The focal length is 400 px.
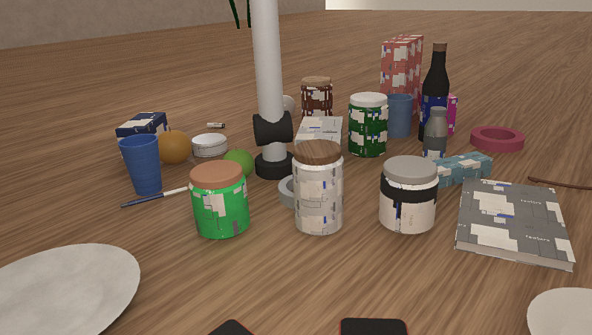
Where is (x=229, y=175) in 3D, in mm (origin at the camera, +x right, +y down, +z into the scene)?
(-100, 12, 600)

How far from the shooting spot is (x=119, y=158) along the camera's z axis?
0.955 meters

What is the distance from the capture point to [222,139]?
3.095 ft

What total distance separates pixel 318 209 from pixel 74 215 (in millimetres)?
448

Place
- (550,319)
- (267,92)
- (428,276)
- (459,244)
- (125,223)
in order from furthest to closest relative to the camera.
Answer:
(267,92) → (125,223) → (459,244) → (428,276) → (550,319)

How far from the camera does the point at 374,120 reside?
0.849m

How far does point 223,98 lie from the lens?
142.4 centimetres

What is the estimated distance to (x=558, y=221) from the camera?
0.601 meters

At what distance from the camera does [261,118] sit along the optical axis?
2.550 ft

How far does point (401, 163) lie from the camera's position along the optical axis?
61.7 cm

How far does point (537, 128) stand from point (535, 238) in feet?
1.840

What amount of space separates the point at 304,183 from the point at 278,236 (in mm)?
105

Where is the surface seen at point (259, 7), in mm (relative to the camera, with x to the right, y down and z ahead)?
(-63, -277, 688)

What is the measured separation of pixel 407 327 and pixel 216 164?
0.367 meters

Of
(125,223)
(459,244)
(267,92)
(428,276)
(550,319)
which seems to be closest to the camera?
(550,319)

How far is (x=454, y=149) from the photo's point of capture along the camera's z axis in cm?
91.3

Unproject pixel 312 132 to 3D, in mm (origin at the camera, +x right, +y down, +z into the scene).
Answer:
(36, -76, 867)

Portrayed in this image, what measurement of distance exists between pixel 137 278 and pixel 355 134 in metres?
0.534

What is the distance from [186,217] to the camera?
698 mm

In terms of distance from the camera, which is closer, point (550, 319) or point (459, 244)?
point (550, 319)

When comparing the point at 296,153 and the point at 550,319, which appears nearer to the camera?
the point at 550,319

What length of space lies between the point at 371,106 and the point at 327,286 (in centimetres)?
44.2
